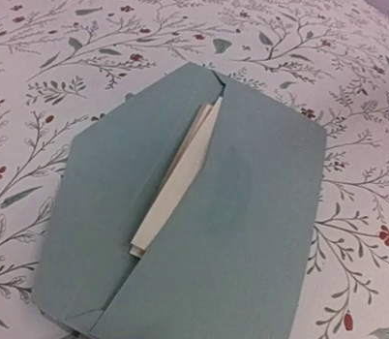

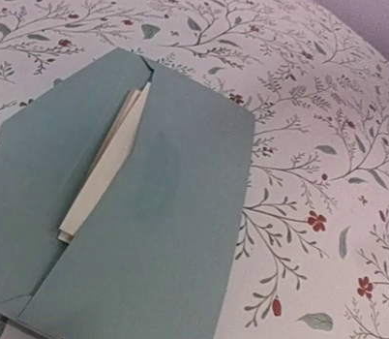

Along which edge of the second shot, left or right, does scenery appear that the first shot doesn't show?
Right

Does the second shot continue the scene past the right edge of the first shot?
Yes

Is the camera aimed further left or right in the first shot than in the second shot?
Left

